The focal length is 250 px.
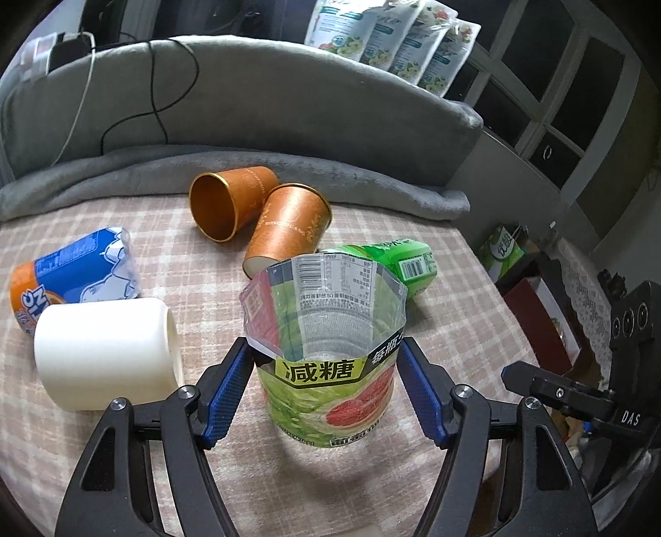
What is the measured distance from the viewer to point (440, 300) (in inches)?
11.24

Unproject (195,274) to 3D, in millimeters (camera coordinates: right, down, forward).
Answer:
(-119, 0, 211)

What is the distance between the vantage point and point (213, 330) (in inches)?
7.27

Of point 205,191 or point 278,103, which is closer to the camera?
point 205,191

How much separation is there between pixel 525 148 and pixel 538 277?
1.280 metres

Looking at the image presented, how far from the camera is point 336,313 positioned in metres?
0.107

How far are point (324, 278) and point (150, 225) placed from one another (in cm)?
22.9

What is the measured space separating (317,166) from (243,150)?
0.323 feet

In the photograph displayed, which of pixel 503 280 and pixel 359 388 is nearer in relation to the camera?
pixel 359 388

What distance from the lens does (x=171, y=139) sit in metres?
0.243

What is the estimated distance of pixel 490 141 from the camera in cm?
35.9

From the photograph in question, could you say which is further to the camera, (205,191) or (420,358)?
(205,191)

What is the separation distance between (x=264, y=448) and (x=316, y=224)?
183mm

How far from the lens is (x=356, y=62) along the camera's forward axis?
24.0 centimetres

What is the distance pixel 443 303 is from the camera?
0.282 meters

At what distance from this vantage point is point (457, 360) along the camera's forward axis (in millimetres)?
232

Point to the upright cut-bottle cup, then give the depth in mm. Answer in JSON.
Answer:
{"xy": [326, 347], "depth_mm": 101}

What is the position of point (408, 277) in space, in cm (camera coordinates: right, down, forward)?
(7.3, 0.3, 21.5)
